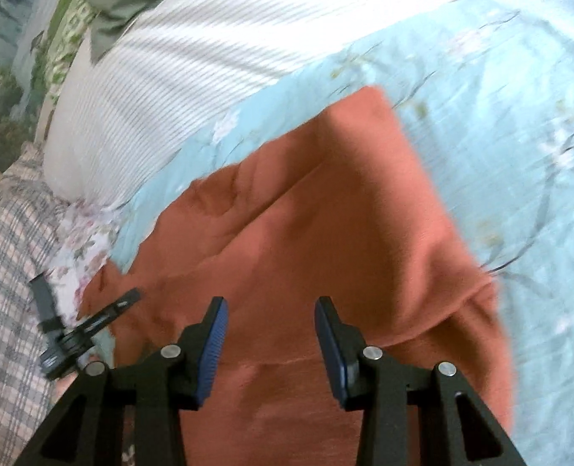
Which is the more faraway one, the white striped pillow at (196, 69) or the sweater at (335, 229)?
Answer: the white striped pillow
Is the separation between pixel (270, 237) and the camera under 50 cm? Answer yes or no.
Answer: yes
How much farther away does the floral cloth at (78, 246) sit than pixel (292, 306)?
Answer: approx. 39.3 cm
